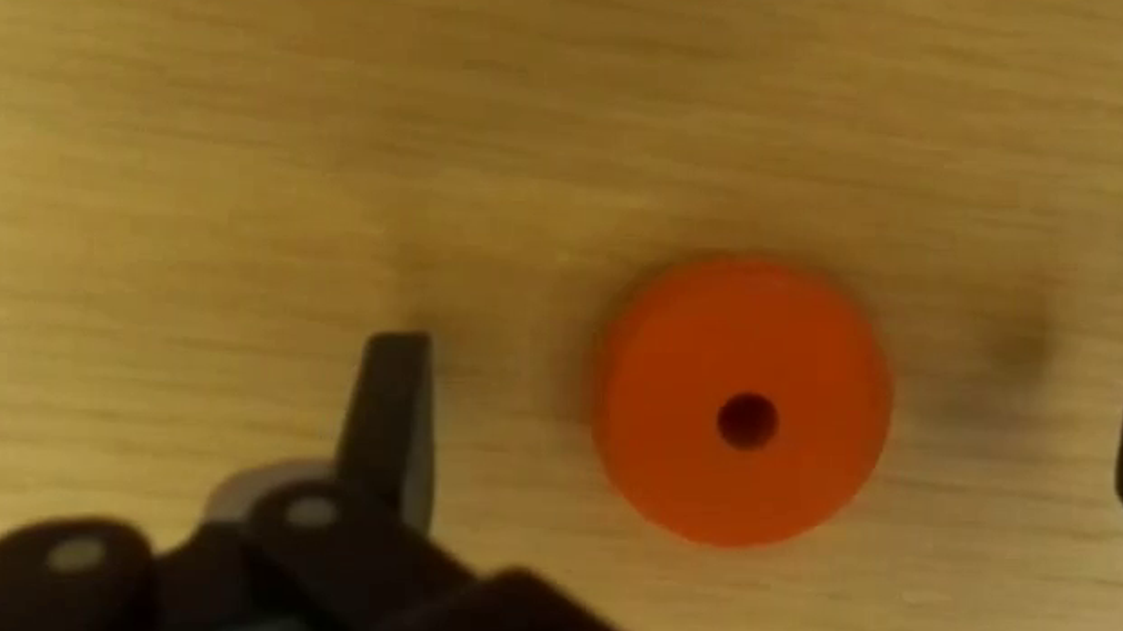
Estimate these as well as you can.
I'd like to know the width of the round orange block. 1.4 inches
What distance separates the round orange block from the camera? The camera is 6.5 inches from the round orange block.
